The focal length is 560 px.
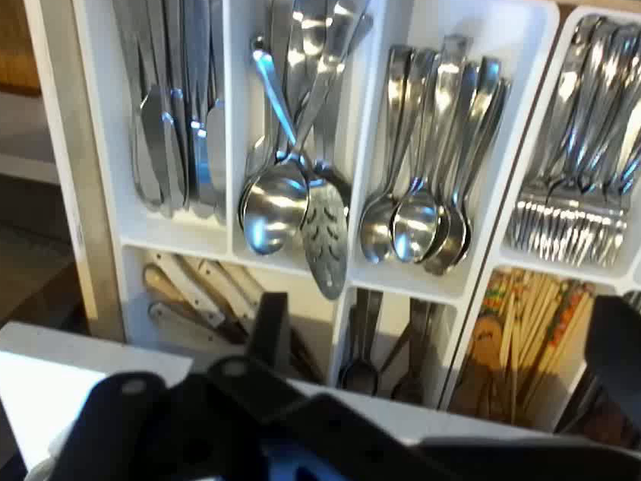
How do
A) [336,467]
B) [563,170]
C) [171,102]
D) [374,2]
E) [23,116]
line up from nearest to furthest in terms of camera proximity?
[336,467] < [374,2] < [563,170] < [171,102] < [23,116]

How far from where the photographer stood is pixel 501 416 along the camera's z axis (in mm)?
645

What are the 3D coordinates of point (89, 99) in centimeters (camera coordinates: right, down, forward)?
(-19.8, -12.1, 48.6)

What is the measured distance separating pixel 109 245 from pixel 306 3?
1.002ft

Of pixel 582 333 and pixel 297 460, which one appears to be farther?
pixel 582 333

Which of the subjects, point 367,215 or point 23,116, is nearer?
point 367,215

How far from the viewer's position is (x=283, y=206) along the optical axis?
51.5cm

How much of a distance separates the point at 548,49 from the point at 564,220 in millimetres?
158

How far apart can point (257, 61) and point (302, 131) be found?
0.07 meters

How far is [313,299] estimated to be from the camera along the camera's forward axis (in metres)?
0.61

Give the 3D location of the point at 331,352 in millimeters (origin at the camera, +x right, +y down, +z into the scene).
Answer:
(12, 124, 614)

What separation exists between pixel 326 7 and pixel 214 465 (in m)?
0.40

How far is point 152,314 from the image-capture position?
0.65 meters

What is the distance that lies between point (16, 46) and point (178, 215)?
1.01 m

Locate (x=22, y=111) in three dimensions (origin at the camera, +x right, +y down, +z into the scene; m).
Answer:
(-0.650, -0.281, 1.238)

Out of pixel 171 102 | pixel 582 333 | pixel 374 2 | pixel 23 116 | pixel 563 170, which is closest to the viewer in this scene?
pixel 374 2

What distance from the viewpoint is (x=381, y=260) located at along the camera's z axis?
544 millimetres

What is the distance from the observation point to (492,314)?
56.7cm

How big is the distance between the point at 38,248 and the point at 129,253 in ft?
1.27

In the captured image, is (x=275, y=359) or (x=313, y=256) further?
(x=313, y=256)

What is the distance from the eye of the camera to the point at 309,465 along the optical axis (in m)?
0.09

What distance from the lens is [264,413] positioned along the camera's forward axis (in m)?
0.10

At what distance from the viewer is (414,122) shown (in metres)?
0.47
